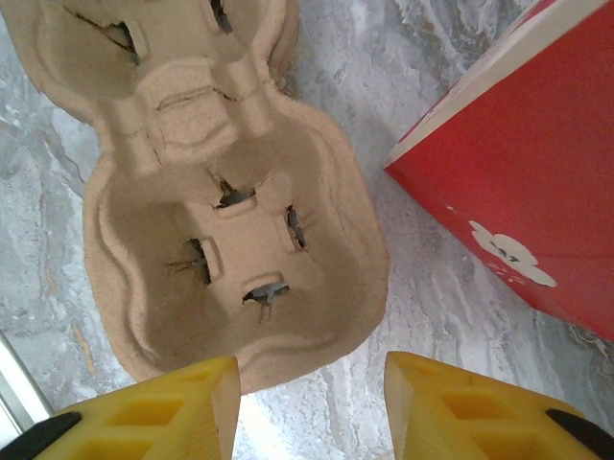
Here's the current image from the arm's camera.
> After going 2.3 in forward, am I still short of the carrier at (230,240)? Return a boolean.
True
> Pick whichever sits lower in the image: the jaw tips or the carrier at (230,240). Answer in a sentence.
In the image, the jaw tips appear lower than the carrier at (230,240).
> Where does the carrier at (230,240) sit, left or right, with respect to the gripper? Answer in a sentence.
The answer is left.
